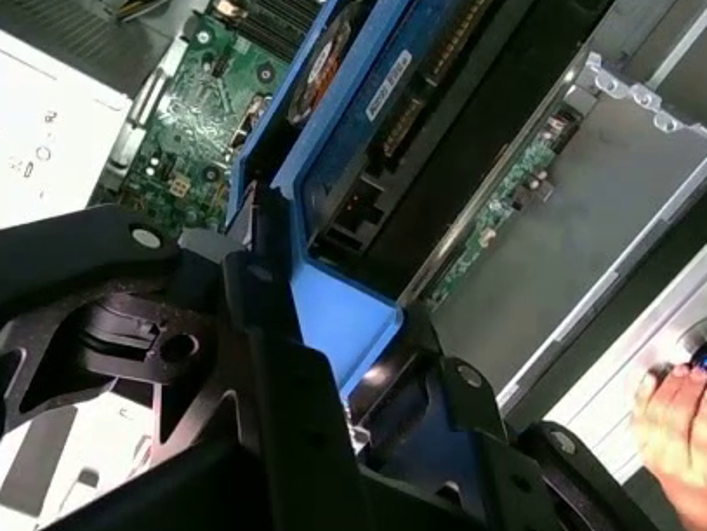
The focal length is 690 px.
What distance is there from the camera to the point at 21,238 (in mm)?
89

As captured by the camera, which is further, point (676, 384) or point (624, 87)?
point (676, 384)

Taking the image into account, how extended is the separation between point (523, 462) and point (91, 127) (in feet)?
0.826

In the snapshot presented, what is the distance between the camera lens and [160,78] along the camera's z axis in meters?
0.428

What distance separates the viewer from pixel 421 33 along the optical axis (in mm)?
132

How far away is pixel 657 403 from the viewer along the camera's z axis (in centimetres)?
57.8

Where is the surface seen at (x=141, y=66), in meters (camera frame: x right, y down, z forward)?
(-0.106, -0.099, 0.340)

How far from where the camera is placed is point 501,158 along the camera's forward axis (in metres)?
0.137

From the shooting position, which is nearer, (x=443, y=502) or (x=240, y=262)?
(x=443, y=502)

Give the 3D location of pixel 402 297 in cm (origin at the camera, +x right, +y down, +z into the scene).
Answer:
(1.0, 0.7, 14.4)

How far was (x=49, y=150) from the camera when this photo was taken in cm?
29.4

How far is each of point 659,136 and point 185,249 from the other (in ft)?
1.095

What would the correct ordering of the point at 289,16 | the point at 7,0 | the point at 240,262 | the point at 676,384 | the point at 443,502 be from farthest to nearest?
the point at 676,384 > the point at 289,16 > the point at 7,0 > the point at 240,262 > the point at 443,502

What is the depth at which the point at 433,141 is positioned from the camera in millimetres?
136

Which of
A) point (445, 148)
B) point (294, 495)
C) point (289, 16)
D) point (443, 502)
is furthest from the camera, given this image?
point (289, 16)

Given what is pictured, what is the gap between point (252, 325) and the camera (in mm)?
100

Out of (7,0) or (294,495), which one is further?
(7,0)

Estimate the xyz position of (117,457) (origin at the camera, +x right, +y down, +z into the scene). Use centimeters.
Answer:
(-20.3, 16.5, 56.7)

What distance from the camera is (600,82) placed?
0.313 meters

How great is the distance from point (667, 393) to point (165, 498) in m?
0.574

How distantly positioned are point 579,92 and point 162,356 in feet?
1.368

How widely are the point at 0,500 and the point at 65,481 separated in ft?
0.573
